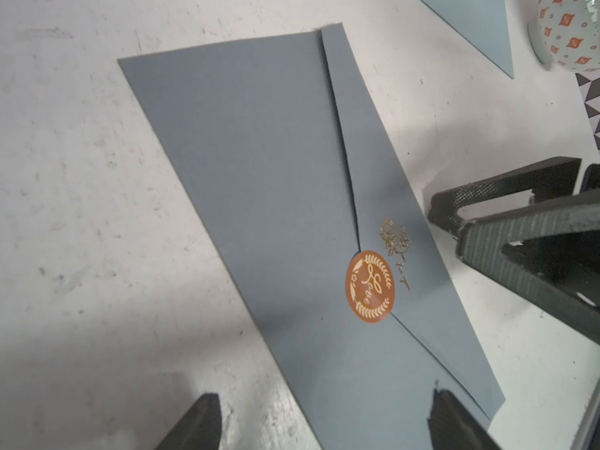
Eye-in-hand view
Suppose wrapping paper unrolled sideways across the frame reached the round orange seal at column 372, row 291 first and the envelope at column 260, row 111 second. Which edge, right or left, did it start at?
Right.
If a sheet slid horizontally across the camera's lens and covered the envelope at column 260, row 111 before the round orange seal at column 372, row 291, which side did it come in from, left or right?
Left.
